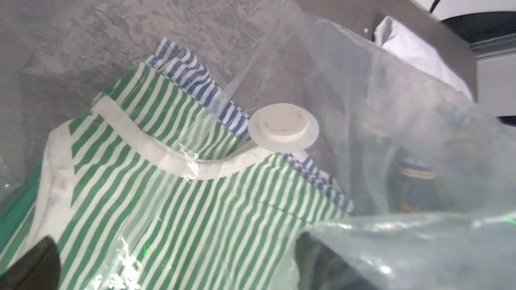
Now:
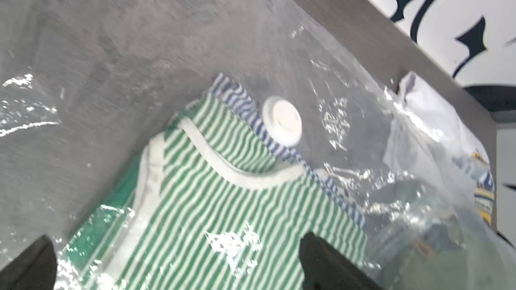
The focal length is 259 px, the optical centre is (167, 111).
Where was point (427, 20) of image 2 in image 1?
out of view
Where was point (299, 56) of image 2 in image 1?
[255, 21]
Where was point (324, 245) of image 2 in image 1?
on the gripper
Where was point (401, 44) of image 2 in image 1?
out of view
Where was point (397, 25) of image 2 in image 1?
out of view
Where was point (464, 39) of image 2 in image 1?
out of view
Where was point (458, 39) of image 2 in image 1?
out of view
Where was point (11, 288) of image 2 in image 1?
on the gripper
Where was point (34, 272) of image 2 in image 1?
on the gripper
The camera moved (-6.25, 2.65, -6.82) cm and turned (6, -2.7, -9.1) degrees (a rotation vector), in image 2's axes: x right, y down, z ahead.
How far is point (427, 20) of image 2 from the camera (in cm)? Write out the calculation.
In image 1: out of view, so can't triangulate
Estimated depth ≈ 49.8 cm
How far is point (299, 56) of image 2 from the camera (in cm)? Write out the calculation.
In image 1: (255, 21)
Lens distortion: small, but non-square pixels can throw off triangulation
Estimated depth ≈ 37.8 cm
